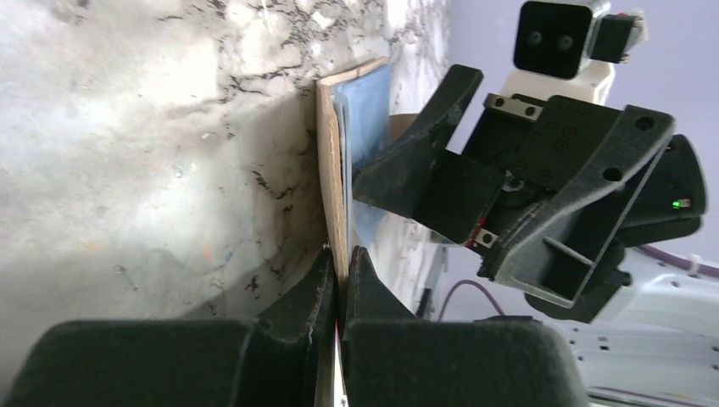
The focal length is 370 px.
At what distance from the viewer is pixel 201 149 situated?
0.302 ft

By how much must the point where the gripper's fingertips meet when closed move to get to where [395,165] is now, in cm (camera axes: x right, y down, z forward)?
(2.4, -4.1, 4.3)

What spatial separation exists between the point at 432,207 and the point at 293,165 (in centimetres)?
11.6

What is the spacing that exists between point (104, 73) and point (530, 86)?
0.229 metres

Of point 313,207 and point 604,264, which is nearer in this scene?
point 313,207

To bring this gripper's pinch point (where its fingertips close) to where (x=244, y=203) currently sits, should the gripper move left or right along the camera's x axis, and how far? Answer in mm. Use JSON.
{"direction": "left", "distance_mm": 28}

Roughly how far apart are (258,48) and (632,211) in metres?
0.253

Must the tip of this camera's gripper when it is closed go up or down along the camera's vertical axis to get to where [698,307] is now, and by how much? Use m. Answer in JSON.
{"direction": "down", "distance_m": 0.060}

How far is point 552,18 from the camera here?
20.8 centimetres

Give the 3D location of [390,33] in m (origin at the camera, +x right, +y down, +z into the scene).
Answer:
(0.019, -0.122, 0.256)

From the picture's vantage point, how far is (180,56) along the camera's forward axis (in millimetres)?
83

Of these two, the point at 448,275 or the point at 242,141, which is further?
the point at 448,275

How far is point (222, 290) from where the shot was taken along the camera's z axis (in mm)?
104

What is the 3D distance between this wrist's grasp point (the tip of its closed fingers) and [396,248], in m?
0.184

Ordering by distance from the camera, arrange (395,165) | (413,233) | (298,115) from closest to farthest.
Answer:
(298,115)
(395,165)
(413,233)

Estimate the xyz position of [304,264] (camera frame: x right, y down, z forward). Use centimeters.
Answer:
(-2.4, 2.4, 15.3)

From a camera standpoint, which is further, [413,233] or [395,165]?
[413,233]

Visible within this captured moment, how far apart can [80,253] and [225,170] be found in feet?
0.141

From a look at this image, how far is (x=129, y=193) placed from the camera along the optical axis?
7.4 centimetres

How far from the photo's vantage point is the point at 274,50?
12.0 cm

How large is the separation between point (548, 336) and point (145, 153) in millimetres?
79

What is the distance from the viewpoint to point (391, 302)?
0.088 meters

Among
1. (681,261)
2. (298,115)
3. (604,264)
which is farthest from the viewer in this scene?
(681,261)

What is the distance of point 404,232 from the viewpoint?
0.357 m

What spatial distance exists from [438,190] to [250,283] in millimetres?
145

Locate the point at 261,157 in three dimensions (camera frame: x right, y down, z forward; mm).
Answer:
(-32, -16, 117)

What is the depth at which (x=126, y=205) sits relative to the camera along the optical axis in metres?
0.073
